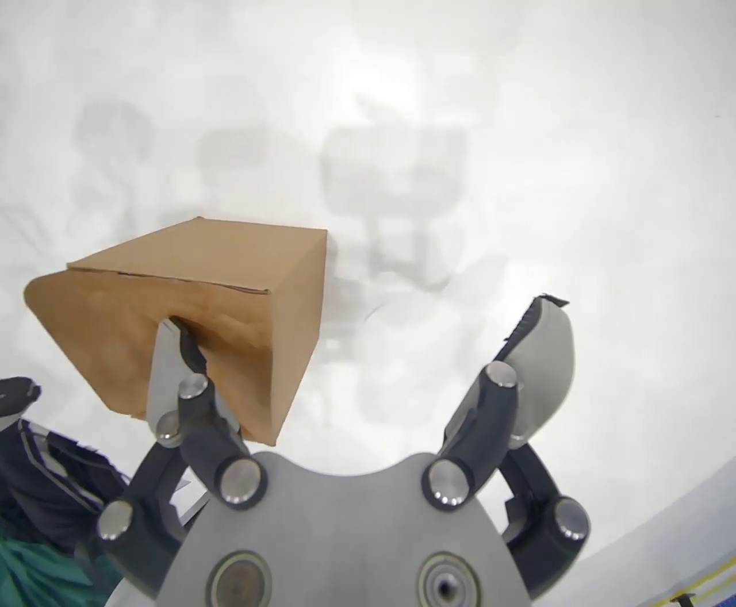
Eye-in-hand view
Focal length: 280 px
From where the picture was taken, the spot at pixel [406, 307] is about 177 mm away.
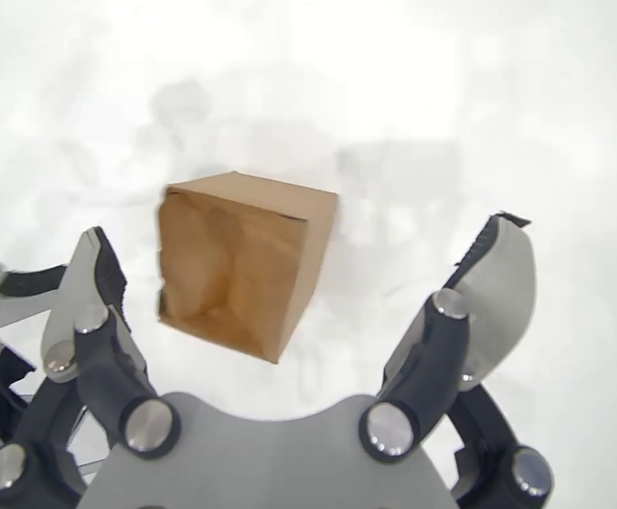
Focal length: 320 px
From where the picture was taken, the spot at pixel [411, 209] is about 216 mm away.
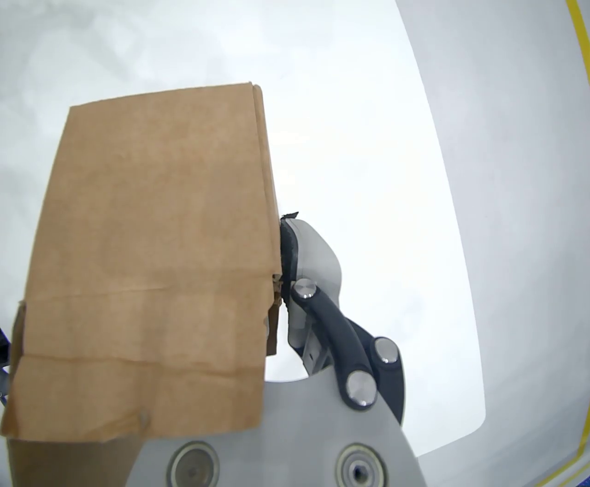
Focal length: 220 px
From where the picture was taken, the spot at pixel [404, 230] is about 255 mm away.
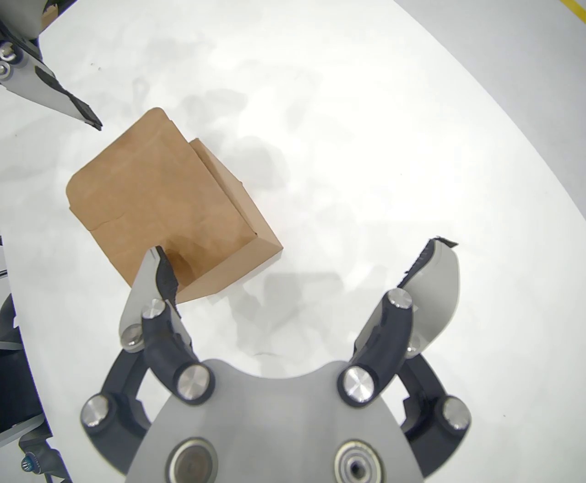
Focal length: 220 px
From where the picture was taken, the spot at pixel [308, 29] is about 236 mm away.
